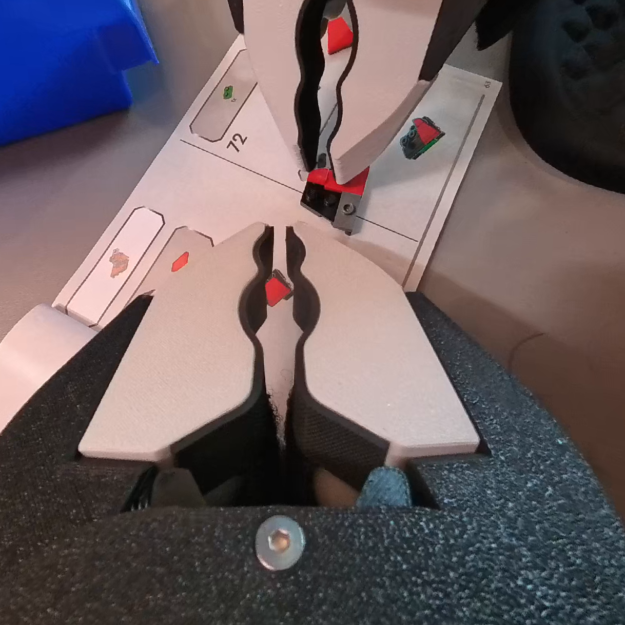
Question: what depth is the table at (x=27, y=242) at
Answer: About 166 mm.

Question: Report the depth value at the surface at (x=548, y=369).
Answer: About 166 mm.

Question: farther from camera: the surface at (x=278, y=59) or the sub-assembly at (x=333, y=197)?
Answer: The sub-assembly at (x=333, y=197).

